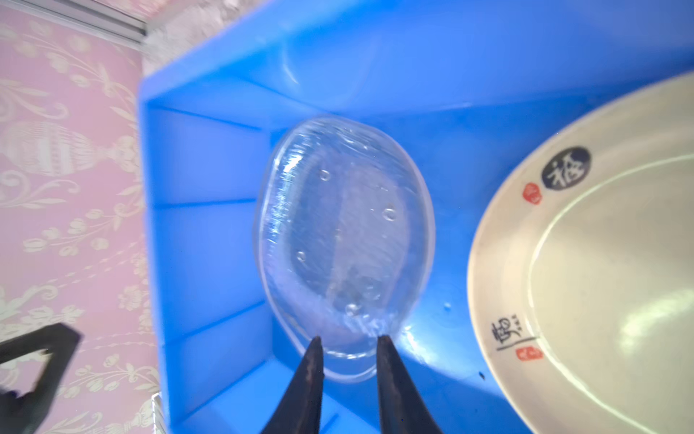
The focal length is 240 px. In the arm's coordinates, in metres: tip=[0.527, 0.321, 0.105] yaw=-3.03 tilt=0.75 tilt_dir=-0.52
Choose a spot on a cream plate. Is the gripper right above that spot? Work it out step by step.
Cream plate: at (582, 270)
Going straight down, the gripper lands at: (412, 294)
Offset right in the image ≈ 0.075 m
Offset up in the image ≈ 0.027 m
Image right, in the arm's axes = (cos(yaw), sin(yaw)) = (cos(-3.03), sin(-3.03)) = (-0.994, -0.111)
Image up, in the arm's axes = (-sin(yaw), cos(yaw)) = (0.111, -0.994)
Move = offset right × image right + offset up × image up = 0.075 × (-0.994, -0.111) + 0.027 × (0.111, -0.994) = (-0.072, -0.035) m
Target = tip + move = (0.527, 0.321) + (-0.072, -0.035) = (0.455, 0.286) m
Distance to move = √((-0.072)² + (-0.035)²) = 0.080 m
Lined up (within 0.02 m)? 0.080 ≥ 0.02, so no
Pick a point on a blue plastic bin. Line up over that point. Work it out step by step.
Blue plastic bin: at (471, 77)
Going straight down, the gripper lands at: (412, 294)
Offset right in the image ≈ 0.035 m
Offset up in the image ≈ 0.100 m
Image right, in the arm's axes = (cos(yaw), sin(yaw)) = (cos(-3.03), sin(-3.03)) = (-0.994, -0.111)
Image up, in the arm's axes = (-sin(yaw), cos(yaw)) = (0.111, -0.994)
Move = offset right × image right + offset up × image up = 0.035 × (-0.994, -0.111) + 0.100 × (0.111, -0.994) = (-0.024, -0.103) m
Target = tip + move = (0.527, 0.321) + (-0.024, -0.103) = (0.503, 0.218) m
Distance to move = √((-0.024)² + (-0.103)²) = 0.106 m
Lined up before moving (within 0.02 m)? 0.106 ≥ 0.02, so no
